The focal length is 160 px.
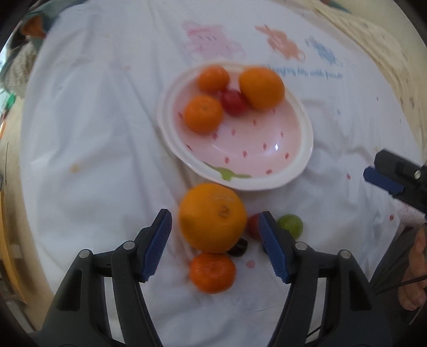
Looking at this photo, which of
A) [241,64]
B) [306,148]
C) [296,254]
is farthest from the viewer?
[241,64]

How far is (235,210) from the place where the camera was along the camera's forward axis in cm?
13.0

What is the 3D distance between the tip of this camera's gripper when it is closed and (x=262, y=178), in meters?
0.07

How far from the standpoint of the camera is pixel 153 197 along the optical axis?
0.15m

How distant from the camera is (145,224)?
14.1cm

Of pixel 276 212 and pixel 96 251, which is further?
pixel 276 212

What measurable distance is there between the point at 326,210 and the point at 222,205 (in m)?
0.15

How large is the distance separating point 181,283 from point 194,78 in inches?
9.76

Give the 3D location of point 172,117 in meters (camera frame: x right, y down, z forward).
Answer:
(-0.047, -0.061, 0.177)

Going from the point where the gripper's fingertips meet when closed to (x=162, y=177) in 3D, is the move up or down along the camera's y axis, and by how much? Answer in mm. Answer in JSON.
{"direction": "up", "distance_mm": 29}

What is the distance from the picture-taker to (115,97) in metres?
0.17

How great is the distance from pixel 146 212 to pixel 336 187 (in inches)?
9.63

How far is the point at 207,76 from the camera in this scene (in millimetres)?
182

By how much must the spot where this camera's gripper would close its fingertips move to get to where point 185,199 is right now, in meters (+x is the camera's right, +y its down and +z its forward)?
(-0.024, -0.012, 0.003)

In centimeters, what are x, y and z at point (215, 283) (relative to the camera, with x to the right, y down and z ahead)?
(0.1, 9.7, 11.9)

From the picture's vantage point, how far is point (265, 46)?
0.25 metres

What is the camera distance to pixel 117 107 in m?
0.17

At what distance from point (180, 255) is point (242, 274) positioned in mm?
67

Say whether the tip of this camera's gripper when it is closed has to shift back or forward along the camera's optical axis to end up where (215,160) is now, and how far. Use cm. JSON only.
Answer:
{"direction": "forward", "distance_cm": 5.0}

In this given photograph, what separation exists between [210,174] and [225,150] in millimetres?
50

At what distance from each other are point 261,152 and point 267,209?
7.0cm

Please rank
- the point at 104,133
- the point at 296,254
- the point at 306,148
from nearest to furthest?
the point at 296,254
the point at 104,133
the point at 306,148

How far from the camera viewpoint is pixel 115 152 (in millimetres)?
151

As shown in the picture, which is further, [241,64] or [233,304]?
[241,64]

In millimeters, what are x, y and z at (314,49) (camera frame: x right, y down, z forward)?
(270, -330, 288)

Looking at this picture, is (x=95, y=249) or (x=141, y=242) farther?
(x=95, y=249)

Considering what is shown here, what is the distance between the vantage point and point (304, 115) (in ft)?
0.65
